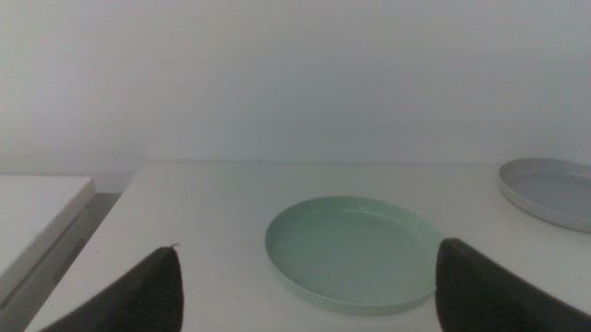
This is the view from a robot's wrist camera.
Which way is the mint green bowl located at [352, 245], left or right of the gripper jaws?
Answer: right
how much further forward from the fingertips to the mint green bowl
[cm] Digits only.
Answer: 28.8
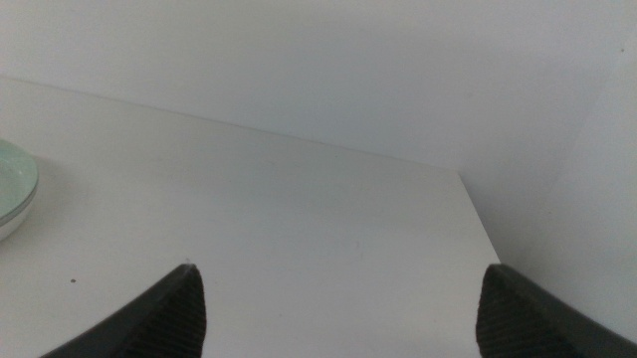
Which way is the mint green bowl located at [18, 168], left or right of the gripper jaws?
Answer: left
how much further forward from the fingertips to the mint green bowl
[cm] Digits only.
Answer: 28.2
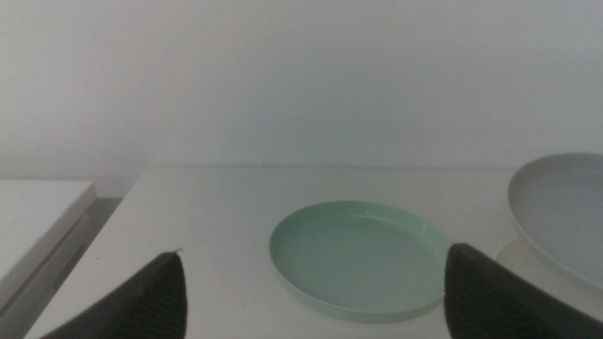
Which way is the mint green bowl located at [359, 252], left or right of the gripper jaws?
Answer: right
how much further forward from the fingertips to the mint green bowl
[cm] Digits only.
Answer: 28.6
